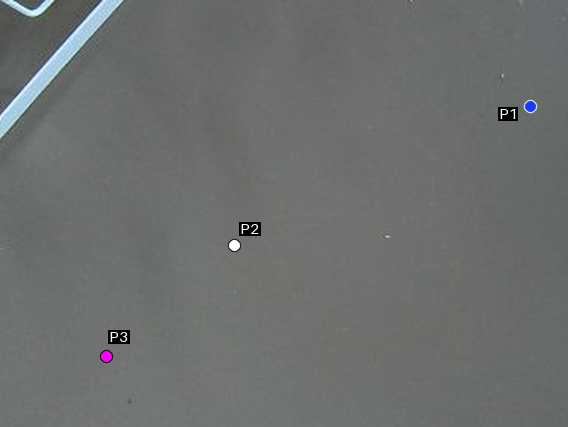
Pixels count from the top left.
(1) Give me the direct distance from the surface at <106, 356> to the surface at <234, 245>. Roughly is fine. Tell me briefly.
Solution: Measured point to point, the surface at <106, 356> and the surface at <234, 245> are 0.09 m apart.
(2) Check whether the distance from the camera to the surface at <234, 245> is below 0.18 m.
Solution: No
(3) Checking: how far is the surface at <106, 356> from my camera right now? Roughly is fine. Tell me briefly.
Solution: The surface at <106, 356> has a depth from the camera of 0.41 m.
